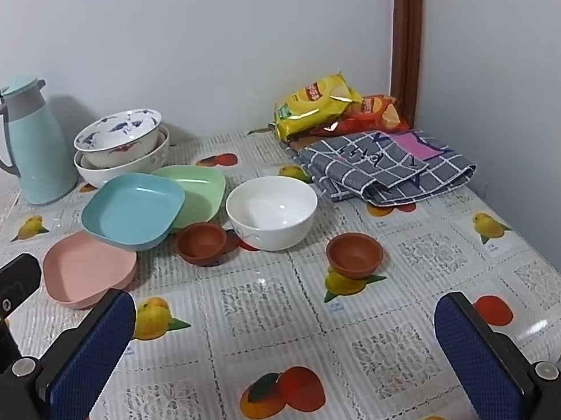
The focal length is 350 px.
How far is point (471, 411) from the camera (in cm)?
26.8
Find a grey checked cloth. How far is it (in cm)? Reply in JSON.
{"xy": [407, 167], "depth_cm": 58.5}
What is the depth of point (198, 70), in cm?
71.1
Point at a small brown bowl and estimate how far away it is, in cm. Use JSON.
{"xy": [353, 255], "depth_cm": 45.4}
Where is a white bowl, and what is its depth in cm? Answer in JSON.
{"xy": [270, 211], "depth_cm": 52.2}
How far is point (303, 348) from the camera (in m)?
0.351
